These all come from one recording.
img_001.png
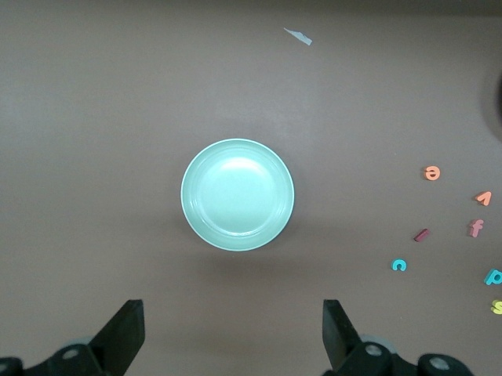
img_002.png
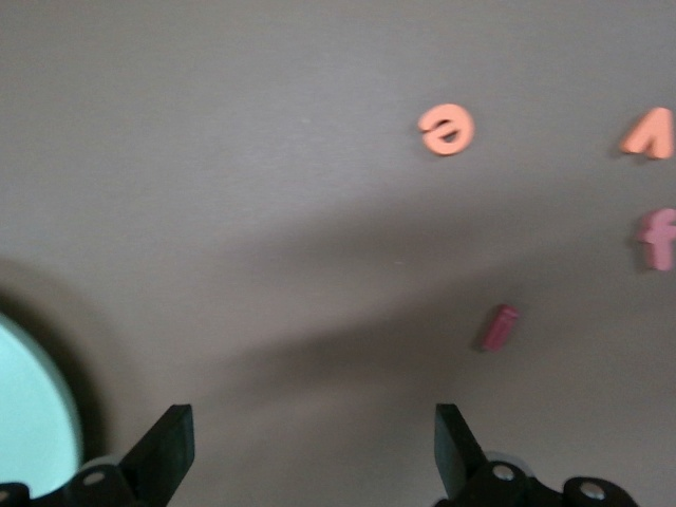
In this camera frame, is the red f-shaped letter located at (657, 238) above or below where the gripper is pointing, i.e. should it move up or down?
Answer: up
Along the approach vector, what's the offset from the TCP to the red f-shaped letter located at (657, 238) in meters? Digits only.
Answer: 0.060
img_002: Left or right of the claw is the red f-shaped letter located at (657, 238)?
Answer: right
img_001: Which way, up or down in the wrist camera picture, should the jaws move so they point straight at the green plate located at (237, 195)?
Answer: up
